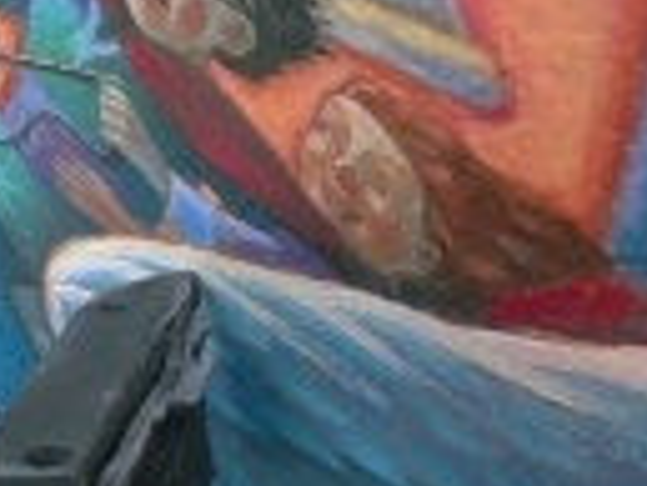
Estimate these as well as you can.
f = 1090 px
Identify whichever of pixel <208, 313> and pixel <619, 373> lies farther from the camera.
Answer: Pixel <208, 313>
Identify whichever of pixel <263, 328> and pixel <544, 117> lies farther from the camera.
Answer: Pixel <263, 328>
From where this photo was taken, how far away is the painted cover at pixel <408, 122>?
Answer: About 0.073 metres
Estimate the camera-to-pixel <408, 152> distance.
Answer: About 0.074 metres
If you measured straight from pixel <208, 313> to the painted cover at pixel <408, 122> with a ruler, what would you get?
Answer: About 0.029 metres
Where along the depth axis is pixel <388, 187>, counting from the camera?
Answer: About 0.076 metres
